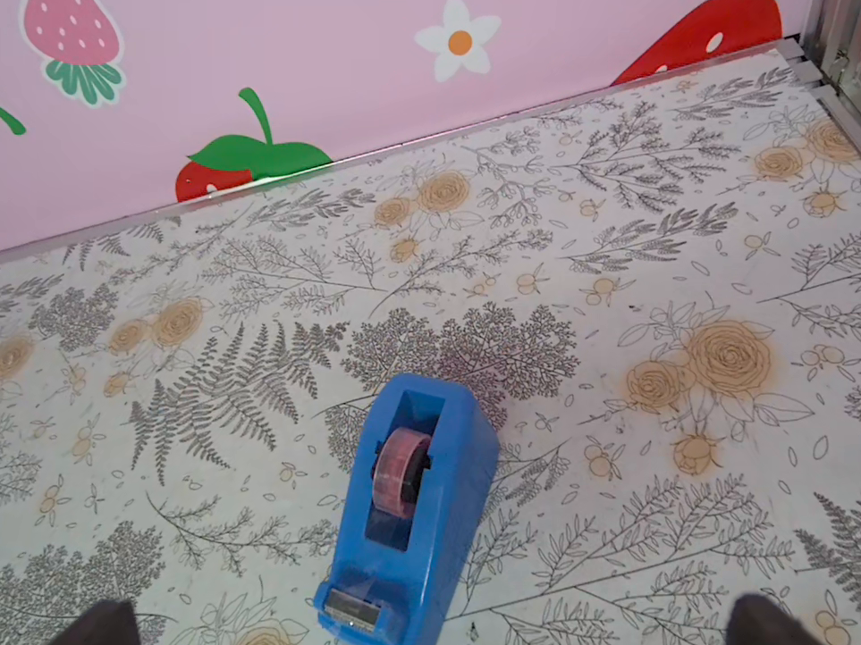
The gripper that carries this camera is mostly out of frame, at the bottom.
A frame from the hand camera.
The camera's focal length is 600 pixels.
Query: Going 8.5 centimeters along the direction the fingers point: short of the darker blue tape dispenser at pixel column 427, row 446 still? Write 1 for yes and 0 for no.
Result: 1
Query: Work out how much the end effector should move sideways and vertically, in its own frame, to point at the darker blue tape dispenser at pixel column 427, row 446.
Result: 0.1 centimeters left and 9.6 centimeters down
